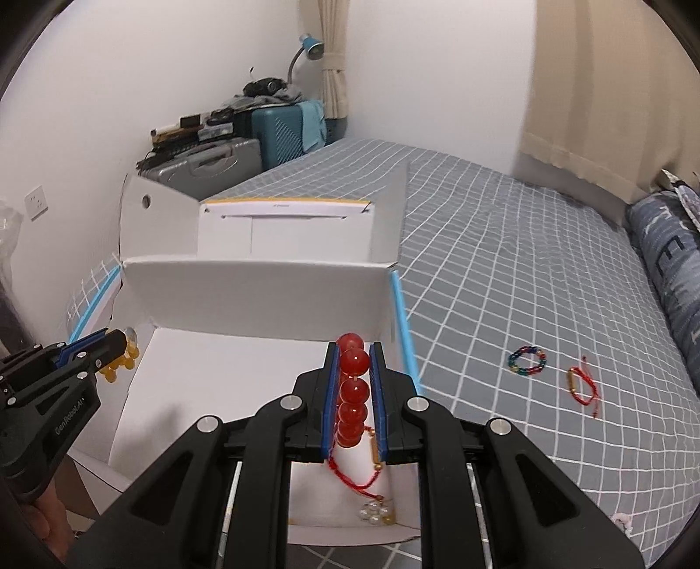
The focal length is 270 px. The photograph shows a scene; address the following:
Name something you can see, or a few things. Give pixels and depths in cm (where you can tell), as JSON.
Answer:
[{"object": "multicolor bracelet", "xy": [528, 360]}, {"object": "box", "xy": [262, 301], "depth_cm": 28.9}, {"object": "checked bed", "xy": [502, 262], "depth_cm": 54.4}, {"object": "red cord bracelet", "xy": [357, 472]}, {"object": "yellow bracelet", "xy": [117, 360]}]

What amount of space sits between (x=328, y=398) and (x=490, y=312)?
39.8 centimetres

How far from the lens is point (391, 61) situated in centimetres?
91.5

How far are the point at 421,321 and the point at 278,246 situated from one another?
0.28m

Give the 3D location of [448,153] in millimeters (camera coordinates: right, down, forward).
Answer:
(409, -591, 1065)

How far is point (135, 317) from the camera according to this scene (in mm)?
269

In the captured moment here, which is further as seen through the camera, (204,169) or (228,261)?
(204,169)

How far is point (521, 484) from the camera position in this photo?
42 mm

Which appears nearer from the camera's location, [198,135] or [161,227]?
[161,227]

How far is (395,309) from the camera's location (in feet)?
0.76

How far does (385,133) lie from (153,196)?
3.716 feet

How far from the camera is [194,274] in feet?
0.85

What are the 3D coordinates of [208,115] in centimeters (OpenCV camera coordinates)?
(-60.1, -67.9, 80.3)

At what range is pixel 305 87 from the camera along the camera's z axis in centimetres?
110.2

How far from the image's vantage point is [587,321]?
40.4 centimetres

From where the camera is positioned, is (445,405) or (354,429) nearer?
(354,429)

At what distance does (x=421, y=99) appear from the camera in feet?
3.18

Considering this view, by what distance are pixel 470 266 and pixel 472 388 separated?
11.63 inches
